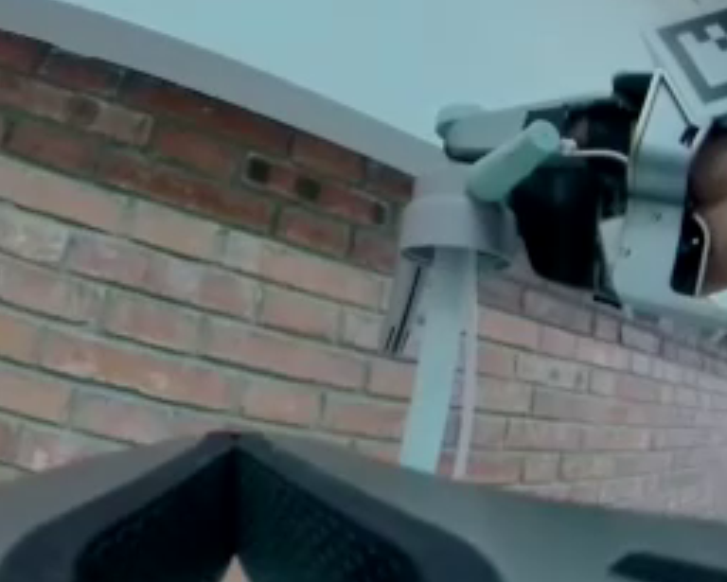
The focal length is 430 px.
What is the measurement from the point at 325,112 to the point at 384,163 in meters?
0.14

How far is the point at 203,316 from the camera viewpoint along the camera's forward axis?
1.606 feet

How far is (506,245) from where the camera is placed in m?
0.25

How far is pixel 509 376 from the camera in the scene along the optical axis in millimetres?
758

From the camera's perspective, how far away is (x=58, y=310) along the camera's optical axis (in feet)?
1.31

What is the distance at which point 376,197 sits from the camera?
633mm

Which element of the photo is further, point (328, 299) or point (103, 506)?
point (328, 299)

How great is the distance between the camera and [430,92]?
520 millimetres

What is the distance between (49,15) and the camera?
30.4cm

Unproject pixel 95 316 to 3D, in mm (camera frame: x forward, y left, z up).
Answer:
(421, 296, -37)

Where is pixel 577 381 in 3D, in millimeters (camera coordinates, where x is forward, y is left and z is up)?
(867, -429, -184)

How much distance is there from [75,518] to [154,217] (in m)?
0.47

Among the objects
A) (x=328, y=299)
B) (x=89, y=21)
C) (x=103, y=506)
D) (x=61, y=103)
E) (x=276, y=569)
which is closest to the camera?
(x=103, y=506)

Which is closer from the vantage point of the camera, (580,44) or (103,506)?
(103,506)

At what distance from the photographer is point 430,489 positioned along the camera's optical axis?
0.09 m

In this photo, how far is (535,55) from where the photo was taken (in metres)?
0.67

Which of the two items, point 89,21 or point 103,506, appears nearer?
point 103,506

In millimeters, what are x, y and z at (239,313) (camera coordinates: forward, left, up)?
(515, 149, -30)

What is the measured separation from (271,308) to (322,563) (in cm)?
46.7

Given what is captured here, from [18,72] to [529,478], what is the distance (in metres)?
1.03

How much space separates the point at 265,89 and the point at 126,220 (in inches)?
8.89

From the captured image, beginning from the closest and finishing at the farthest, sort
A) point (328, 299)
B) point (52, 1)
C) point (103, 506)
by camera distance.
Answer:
point (103, 506) → point (52, 1) → point (328, 299)

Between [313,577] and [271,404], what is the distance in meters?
0.46
